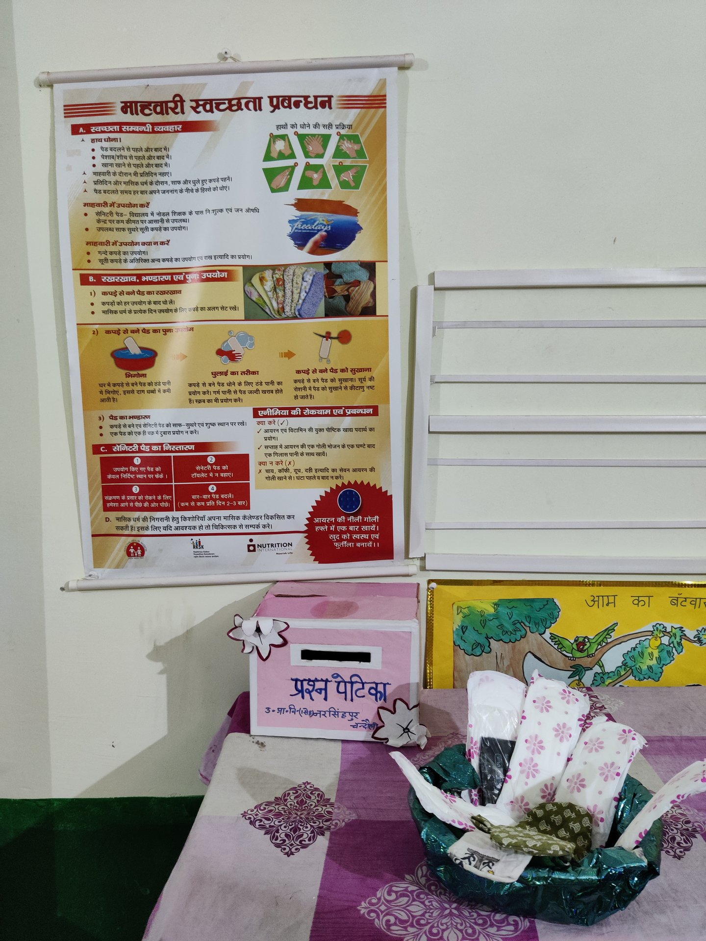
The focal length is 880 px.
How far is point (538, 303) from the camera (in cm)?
150.3
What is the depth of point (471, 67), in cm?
143.8
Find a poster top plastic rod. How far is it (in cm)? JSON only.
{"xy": [225, 70], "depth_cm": 144.2}
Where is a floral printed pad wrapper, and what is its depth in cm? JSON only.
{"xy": [543, 743], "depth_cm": 115.8}
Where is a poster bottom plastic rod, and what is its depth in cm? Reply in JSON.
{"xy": [233, 579], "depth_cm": 158.5}
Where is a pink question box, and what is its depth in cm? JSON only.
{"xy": [335, 658], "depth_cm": 134.5}
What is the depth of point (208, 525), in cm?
157.1
